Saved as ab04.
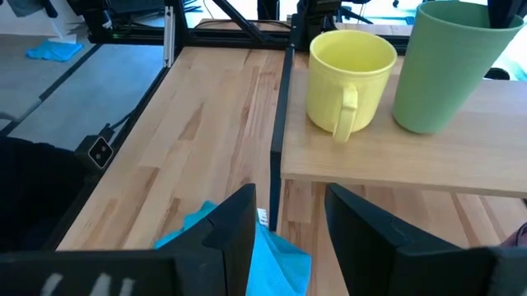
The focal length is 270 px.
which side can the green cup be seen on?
Right.

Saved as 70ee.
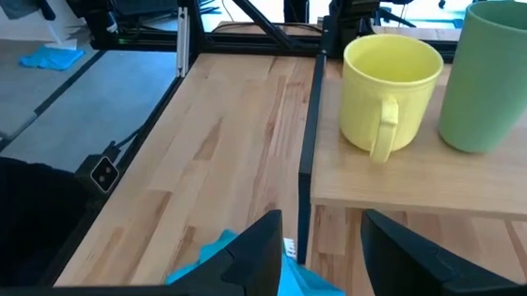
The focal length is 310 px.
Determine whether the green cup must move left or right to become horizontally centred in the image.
Left.

